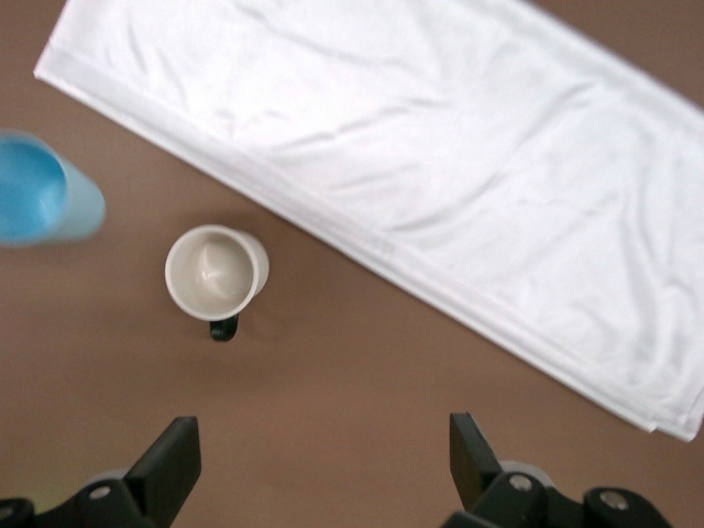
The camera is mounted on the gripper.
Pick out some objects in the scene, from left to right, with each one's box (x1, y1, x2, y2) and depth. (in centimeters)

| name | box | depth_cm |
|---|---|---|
| blue cup | [0, 132, 106, 248] | 47.7 |
| white cloth | [35, 0, 704, 439] | 50.2 |
| white mug | [165, 224, 270, 341] | 50.8 |

